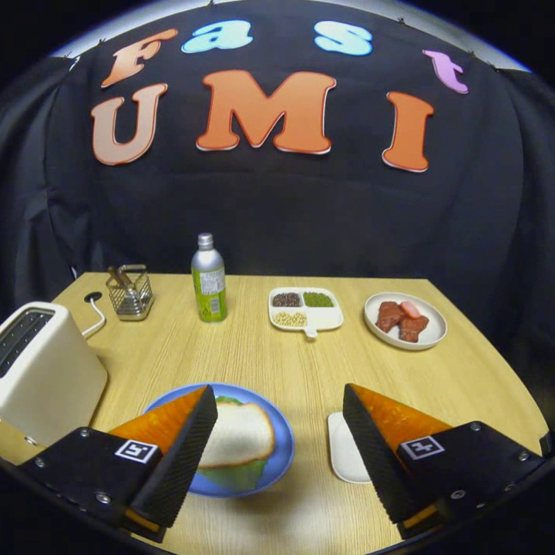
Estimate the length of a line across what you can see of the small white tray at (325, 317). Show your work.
True size ≈ 16.1 cm
Opposite edges: (268, 311), (342, 313)
Apparent size = √((342 - 268)² + (313 - 311)²) = 74 px
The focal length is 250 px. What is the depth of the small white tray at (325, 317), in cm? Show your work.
Distance from the camera = focal length × true size / apparent size = 250 × 16.1 / 74 = 54.4 cm
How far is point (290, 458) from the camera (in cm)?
23.2
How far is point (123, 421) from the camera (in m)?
0.267
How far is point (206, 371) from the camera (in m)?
0.388
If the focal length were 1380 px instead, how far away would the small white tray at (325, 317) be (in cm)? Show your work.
Distance from the camera = focal length × true size / apparent size = 1380 × 16.1 / 74 = 300.2 cm
